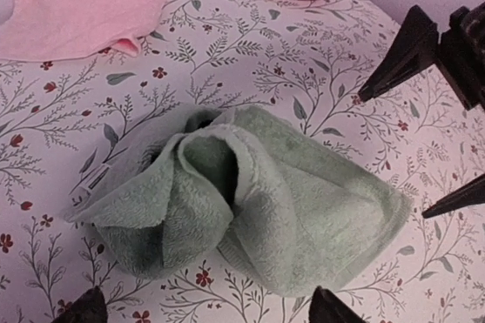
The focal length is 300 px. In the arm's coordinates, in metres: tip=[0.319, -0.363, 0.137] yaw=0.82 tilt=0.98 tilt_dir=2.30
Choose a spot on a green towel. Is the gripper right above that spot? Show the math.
Green towel: at (158, 217)
Spot straight below the gripper: (186, 310)
Offset right in the image ≈ -0.020 m
Offset up in the image ≈ 0.047 m
Image right, in the arm's axes = (cos(yaw), sin(yaw)) = (cos(0.82), sin(0.82)) = (0.682, 0.731)
Image up, in the arm's axes = (-sin(yaw), cos(yaw)) = (-0.731, 0.682)
Move = offset right × image right + offset up × image up = -0.020 × (0.682, 0.731) + 0.047 × (-0.731, 0.682) = (-0.048, 0.017) m
New position = tip + move = (0.319, -0.363) + (-0.048, 0.017) = (0.271, -0.346) m
Distance to move = √((-0.048)² + 0.017²) = 0.051 m
Lined up (within 0.02 m)? 0.051 ≥ 0.02, so no
